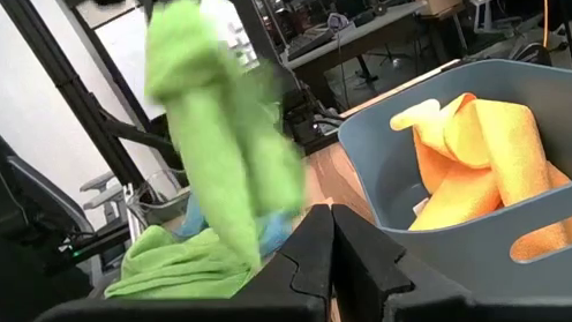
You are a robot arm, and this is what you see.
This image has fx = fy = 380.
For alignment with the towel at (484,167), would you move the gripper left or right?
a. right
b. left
a
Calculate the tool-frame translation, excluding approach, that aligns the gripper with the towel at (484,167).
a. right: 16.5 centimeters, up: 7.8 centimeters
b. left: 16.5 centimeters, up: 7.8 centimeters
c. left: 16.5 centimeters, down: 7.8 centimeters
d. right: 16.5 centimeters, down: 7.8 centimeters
d
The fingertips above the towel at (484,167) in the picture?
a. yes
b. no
b
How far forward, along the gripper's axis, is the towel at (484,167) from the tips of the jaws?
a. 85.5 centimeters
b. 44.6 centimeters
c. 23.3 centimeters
c
